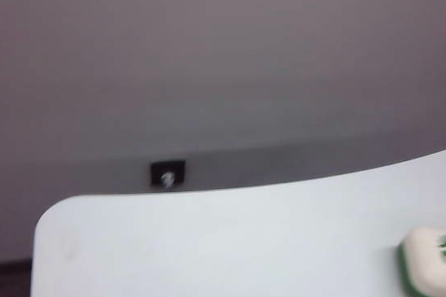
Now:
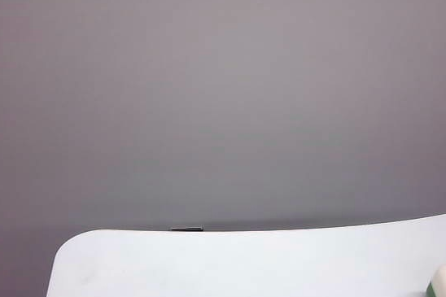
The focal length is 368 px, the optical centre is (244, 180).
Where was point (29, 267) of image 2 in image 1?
[14, 201]
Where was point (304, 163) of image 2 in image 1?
[289, 91]
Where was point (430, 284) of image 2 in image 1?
[402, 244]
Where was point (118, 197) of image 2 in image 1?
[94, 133]
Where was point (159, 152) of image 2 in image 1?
[133, 87]
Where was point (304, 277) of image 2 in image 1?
[284, 237]
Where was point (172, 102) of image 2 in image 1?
[141, 31]
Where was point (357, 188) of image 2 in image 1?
[342, 114]
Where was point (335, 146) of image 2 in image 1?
[322, 72]
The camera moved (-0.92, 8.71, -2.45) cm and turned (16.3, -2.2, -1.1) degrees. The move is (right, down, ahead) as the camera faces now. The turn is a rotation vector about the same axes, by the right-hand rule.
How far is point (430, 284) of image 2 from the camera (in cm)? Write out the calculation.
Same point in image 1: (402, 244)
Lens distortion: small
Corrected for the turn = (402, 244) rotated by (-16.3, 2.2, 1.1) degrees = (434, 367)
Disparity in y = 367 - 284 = 83 px
Pixels from centre = 367 - 180 = 187 px
Depth = (focal length · move down - pixels from centre · move ahead) / disparity = (368 · 8.71 - 187 · (-2.45)) / 83 = (3205.28 - (-458.15)) / 83 = 3663.43 / 83 = 44.1 cm
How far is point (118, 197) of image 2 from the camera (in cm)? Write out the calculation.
Same point in image 1: (94, 133)
Lens distortion: small
Corrected for the turn = (94, 133) rotated by (-16.3, 2.2, 1.1) degrees = (110, 236)
Disparity in y = 236 - 197 = 39 px
Pixels from centre = 236 - 180 = 56 px
Depth = (focal length · move down - pixels from centre · move ahead) / disparity = (368 · 8.71 - 56 · (-2.45)) / 39 = (3205.28 - (-137.2)) / 39 = 3342.48 / 39 = 85.7 cm
